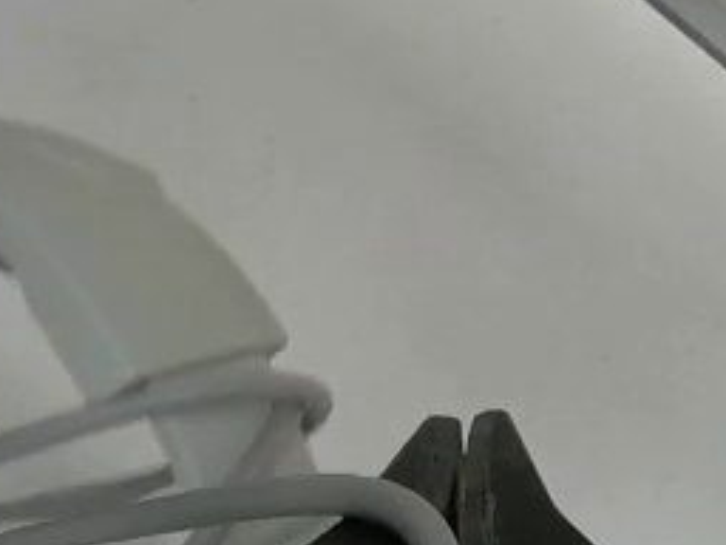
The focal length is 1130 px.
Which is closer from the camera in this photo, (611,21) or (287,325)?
(287,325)

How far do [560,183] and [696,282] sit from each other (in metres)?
0.08

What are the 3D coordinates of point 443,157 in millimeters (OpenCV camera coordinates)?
(40, -56, 550)

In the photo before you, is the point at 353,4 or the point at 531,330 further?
the point at 353,4

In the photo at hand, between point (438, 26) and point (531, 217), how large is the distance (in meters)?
0.12

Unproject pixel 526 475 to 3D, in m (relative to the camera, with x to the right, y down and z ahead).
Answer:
(0.017, 0.021, 0.115)

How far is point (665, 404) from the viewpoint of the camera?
1.637ft

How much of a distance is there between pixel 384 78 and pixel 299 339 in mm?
143

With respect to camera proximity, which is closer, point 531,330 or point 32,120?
point 531,330

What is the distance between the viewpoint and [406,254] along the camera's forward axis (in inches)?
20.89

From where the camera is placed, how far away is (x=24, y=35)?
58.2 centimetres

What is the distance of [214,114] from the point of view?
562 mm

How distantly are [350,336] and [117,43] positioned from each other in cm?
19.4

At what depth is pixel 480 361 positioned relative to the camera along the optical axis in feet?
1.67

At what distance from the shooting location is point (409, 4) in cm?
58.5

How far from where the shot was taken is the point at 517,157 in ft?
1.80

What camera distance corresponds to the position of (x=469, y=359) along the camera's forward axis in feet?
1.67

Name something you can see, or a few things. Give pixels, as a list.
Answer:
- headband [80,214]
- thin grey cable [163,512]
